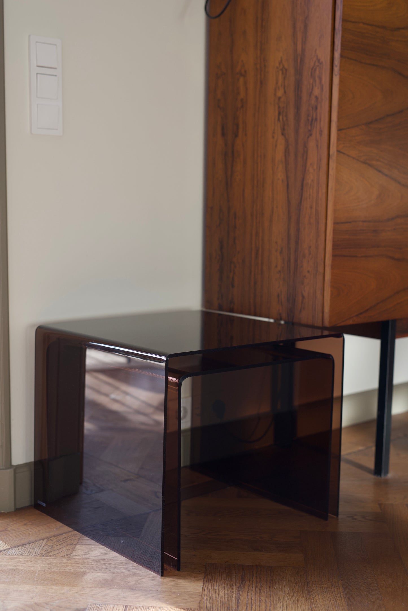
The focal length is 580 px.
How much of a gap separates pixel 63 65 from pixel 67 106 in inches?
4.5

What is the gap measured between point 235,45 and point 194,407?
1.20 m

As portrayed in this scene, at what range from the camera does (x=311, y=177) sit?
5.46 feet

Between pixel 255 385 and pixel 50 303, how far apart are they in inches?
28.3

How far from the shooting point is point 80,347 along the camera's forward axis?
5.19 ft

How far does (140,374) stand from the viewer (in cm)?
144

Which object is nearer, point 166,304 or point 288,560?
point 288,560

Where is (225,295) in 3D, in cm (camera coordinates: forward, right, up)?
(200, 7, 3)

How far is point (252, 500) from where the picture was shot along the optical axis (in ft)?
5.80

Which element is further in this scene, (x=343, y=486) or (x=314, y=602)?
(x=343, y=486)

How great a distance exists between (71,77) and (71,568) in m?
1.33

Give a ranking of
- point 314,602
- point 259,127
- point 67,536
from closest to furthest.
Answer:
1. point 314,602
2. point 67,536
3. point 259,127

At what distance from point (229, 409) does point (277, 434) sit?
0.18 meters

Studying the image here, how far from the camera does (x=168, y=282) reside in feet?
6.51

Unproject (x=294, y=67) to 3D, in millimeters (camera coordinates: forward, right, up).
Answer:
(1681, 260, 685)

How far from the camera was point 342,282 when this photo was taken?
167 centimetres

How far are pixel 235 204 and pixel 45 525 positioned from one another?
113 centimetres

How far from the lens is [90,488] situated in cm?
178

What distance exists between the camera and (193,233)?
204 cm

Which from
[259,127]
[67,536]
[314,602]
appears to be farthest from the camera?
[259,127]

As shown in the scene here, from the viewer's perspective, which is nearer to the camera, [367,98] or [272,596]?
[272,596]

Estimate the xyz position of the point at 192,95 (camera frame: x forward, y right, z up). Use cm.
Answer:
(198, -4, 71)

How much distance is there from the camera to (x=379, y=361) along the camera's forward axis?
196 cm
